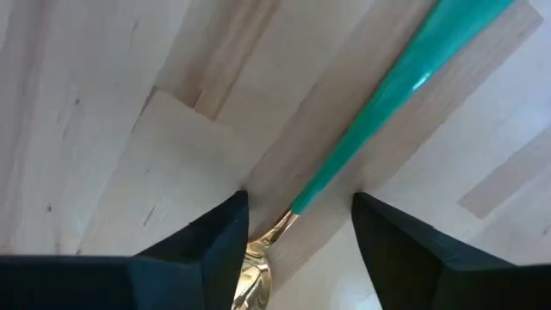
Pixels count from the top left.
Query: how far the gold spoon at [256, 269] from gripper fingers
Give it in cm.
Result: approx 3.2 cm
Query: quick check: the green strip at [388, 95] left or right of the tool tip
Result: right
